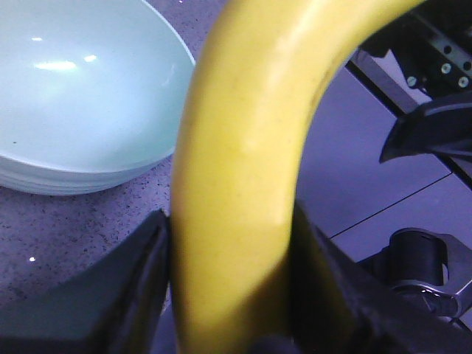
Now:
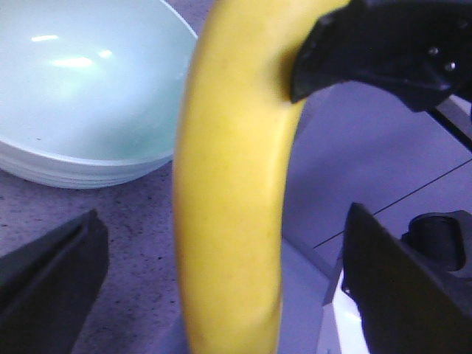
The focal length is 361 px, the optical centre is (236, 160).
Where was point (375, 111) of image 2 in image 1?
[357, 128]
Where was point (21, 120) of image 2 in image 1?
out of view
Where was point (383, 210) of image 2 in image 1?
[360, 223]
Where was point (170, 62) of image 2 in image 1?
[156, 70]
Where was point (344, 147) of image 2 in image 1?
[326, 162]
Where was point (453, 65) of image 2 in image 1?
moved
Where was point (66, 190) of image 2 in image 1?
[40, 196]
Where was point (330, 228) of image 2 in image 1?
hidden
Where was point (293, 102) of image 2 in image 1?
moved
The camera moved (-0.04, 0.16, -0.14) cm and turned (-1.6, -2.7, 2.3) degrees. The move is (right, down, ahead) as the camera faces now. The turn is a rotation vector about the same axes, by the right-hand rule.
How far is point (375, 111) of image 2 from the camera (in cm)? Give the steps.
In image 1: (357, 128)
Lens distortion: small
Without the rotation = (357, 128) rotated by (1.6, 2.7, -2.3) degrees = (375, 112)
Parallax in y = 112 - 111 = 1 px, too small to triangulate
Estimated depth ~ 89.5 cm
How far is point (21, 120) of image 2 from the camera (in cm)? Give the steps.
In image 1: out of view, so can't triangulate
Estimated depth ~ 28.5 cm
